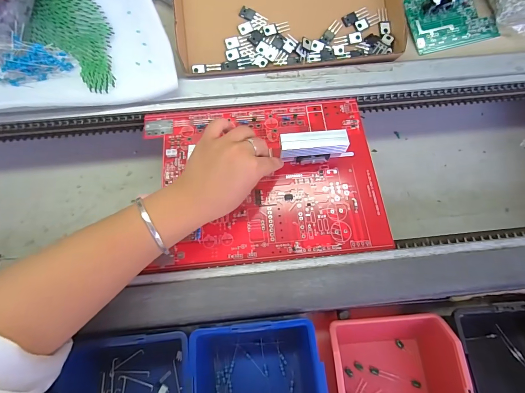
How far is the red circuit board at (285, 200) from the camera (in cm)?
36.1
